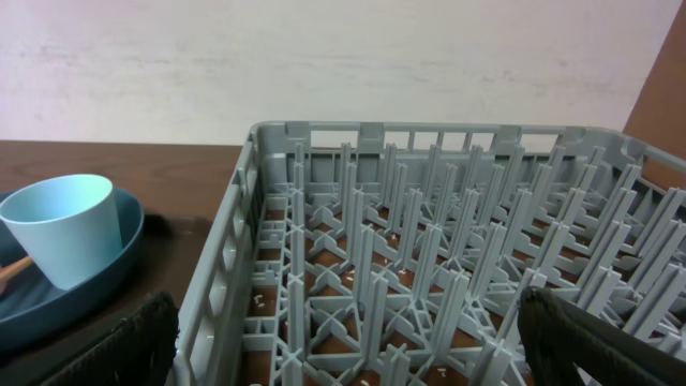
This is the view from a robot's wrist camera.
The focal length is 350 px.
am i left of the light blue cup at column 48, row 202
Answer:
No
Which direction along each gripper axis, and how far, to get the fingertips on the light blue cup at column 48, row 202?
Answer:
Left by 0.255 metres / down by 0.062 metres / forward by 0.195 metres
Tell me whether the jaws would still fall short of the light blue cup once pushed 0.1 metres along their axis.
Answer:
Yes
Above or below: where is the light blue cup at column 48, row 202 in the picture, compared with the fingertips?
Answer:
Above
